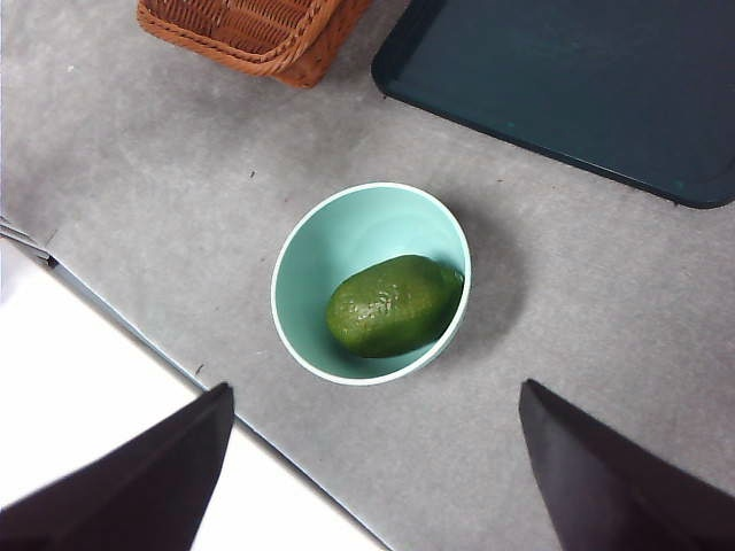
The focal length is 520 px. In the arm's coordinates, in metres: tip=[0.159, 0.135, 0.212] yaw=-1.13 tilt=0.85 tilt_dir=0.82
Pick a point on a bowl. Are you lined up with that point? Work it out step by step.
Bowl: at (333, 247)
Going straight down, the gripper lands at: (509, 456)
Offset right in the picture ≈ -0.096 m
Offset up in the picture ≈ 0.127 m
Picture right, in the arm's axes = (cos(yaw), sin(yaw)) = (cos(-1.13), sin(-1.13)) = (0.427, -0.904)
Picture up, in the arm's axes = (-sin(yaw), cos(yaw)) = (0.904, 0.427)
Move = offset right × picture right + offset up × picture up = -0.096 × (0.427, -0.904) + 0.127 × (0.904, 0.427) = (0.074, 0.141) m
Goal = tip + move = (0.159, 0.135) + (0.074, 0.141) = (0.233, 0.276) m
Distance to move = √(0.074² + 0.141²) = 0.159 m
Lined up (within 0.02 m)? 0.159 ≥ 0.02, so no
